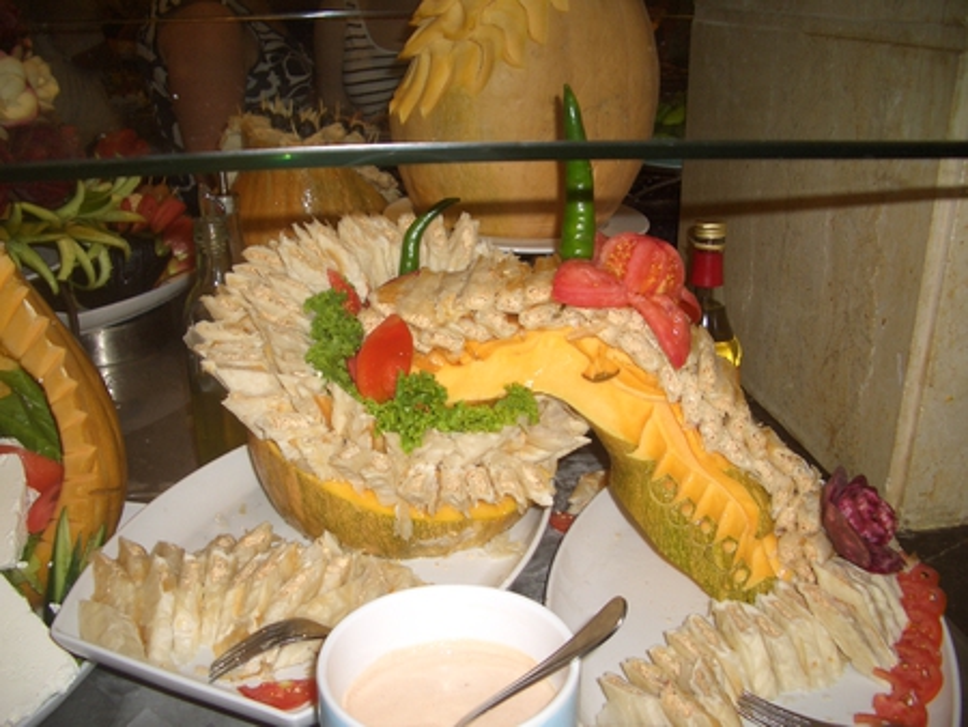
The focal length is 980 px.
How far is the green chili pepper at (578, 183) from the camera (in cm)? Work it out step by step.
Opposite edges: (572, 90), (569, 260)
True size ≈ 14.2 cm
Size in pixels = sqrt((572 - 569)^2 + (260 - 90)^2) = 170 px
Distance from the camera = focal length * true size / size in pixels = 980 * 14.2 / 170 = 81.9 cm
